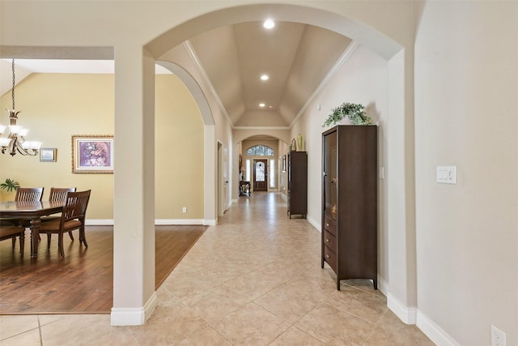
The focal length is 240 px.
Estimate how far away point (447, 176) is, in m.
1.635
